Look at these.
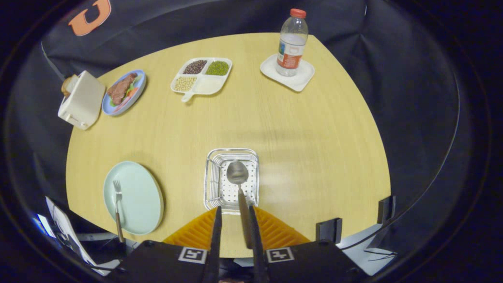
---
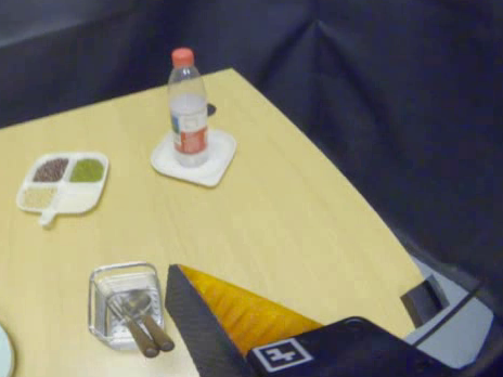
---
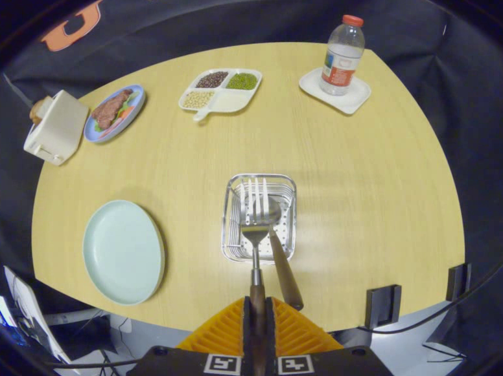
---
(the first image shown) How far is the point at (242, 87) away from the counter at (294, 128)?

~18.0 cm

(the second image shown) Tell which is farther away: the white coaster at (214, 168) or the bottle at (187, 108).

the white coaster

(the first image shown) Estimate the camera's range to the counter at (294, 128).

~34.3 cm

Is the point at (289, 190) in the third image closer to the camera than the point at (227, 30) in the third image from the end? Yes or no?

yes

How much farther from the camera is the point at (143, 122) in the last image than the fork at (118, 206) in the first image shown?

17.1 cm

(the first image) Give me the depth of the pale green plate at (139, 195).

~27.9 cm

